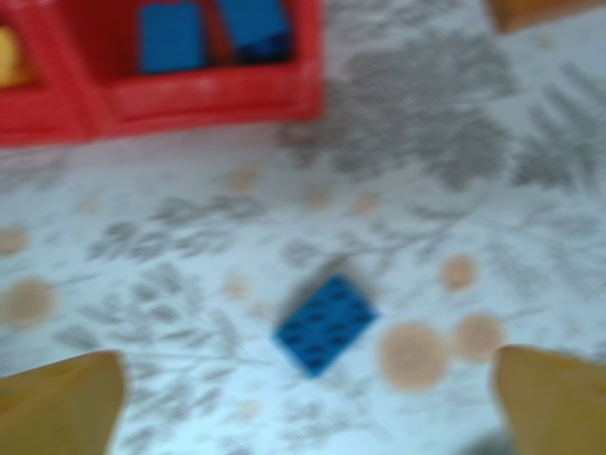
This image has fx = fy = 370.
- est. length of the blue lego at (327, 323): 4.7 cm
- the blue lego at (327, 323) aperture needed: 3.1 cm
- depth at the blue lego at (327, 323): 19.2 cm
